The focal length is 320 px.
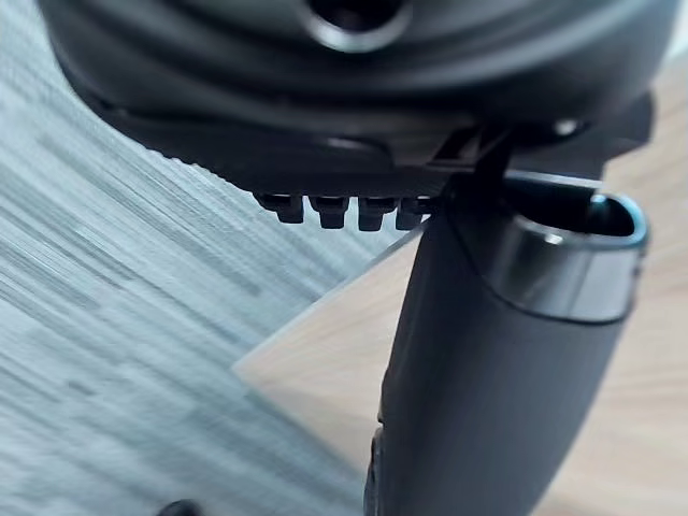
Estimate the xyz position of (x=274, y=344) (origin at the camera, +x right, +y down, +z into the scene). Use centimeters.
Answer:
(-10.3, 8.9, 40.0)

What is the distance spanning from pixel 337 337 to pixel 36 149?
780 mm

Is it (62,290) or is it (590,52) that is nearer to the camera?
(590,52)

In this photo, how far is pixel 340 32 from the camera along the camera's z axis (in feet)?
0.129

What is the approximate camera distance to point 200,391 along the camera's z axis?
2.189 feet

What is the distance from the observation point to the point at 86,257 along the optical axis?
0.637 metres

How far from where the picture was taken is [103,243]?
657 millimetres

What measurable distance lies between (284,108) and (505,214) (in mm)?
35

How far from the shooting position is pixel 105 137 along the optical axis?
2.327 feet

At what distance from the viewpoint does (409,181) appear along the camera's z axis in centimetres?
6.2

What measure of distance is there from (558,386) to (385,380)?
0.038m

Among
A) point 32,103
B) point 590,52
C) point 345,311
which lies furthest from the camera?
point 32,103

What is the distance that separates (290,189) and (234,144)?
0.021 metres

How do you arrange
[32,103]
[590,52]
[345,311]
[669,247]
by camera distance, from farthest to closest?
[32,103], [345,311], [669,247], [590,52]

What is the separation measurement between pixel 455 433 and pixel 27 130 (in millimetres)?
951

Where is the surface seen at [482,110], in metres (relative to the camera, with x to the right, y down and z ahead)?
(0.017, -0.022, 0.044)

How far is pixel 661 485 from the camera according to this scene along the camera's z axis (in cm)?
16.6

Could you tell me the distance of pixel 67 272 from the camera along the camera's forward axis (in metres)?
0.616

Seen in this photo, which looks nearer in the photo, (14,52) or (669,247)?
(669,247)

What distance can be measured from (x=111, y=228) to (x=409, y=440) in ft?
2.660

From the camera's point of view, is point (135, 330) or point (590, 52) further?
point (135, 330)

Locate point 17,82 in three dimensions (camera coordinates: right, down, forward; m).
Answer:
(-0.707, -0.397, 0.645)

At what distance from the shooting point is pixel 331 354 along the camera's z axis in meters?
0.324
